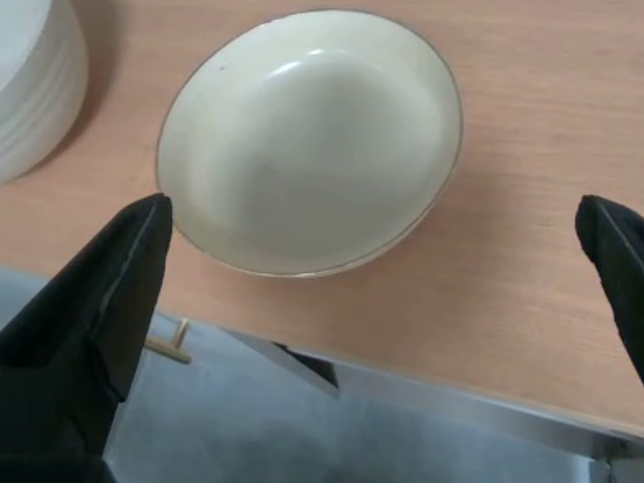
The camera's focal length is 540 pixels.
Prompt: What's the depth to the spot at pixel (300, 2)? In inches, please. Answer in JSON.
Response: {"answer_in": 11.9}

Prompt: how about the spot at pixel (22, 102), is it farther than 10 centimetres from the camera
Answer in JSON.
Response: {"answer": true}

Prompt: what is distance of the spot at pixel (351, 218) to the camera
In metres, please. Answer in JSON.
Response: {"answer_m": 0.243}

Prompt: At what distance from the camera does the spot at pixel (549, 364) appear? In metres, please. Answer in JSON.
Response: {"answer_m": 0.206}

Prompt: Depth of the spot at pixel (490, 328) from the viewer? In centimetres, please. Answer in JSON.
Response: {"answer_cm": 21.6}

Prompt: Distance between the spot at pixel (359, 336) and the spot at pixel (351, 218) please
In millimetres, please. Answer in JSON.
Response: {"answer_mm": 53}

